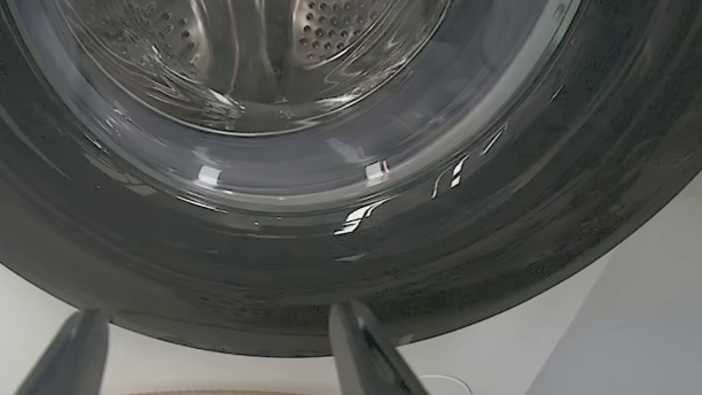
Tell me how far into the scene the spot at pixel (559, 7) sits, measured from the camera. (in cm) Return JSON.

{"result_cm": 33.3}

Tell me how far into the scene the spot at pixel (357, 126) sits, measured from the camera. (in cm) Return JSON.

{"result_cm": 38.9}

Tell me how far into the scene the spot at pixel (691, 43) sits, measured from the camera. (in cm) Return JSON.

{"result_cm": 31.9}

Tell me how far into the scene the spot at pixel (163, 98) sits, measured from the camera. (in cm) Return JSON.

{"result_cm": 35.0}

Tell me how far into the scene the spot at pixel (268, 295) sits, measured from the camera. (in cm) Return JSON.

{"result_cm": 36.8}

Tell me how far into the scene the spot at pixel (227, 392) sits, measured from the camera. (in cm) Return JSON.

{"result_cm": 43.4}

